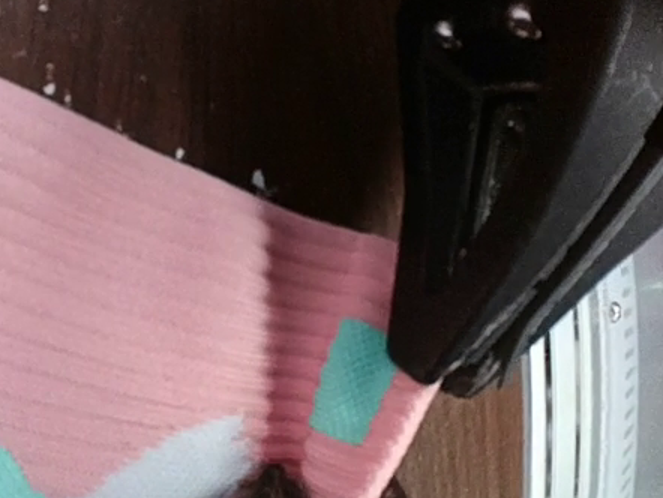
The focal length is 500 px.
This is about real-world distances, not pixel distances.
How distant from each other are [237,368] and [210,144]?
0.04 m

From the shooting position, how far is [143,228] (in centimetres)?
8.4

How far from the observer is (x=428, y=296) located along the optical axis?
87 mm

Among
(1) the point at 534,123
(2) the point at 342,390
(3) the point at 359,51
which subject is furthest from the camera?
(3) the point at 359,51

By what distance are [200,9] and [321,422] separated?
3.42 inches

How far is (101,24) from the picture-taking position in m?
0.08

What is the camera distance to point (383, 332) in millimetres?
94

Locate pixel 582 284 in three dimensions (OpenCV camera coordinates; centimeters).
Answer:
(4.2, 0.6, 7.7)

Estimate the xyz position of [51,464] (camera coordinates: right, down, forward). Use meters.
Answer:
(-0.044, 0.034, 0.067)

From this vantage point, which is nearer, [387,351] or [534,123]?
[534,123]

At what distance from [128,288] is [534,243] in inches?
2.56

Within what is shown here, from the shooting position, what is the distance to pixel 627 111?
6.0cm

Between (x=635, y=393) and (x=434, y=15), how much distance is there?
0.25 m

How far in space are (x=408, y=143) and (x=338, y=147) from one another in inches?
1.01

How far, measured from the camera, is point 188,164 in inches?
3.65

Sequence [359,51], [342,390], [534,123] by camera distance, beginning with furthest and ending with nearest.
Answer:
[359,51] → [342,390] → [534,123]

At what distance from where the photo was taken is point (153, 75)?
0.09 metres

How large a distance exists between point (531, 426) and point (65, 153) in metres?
0.17

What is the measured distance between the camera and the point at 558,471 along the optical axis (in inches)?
7.20

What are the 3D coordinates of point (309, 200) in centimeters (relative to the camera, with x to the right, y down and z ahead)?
(-0.5, -1.1, 11.1)

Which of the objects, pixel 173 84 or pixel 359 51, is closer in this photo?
pixel 173 84

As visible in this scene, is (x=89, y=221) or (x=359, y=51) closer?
(x=89, y=221)

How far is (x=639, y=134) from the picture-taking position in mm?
63
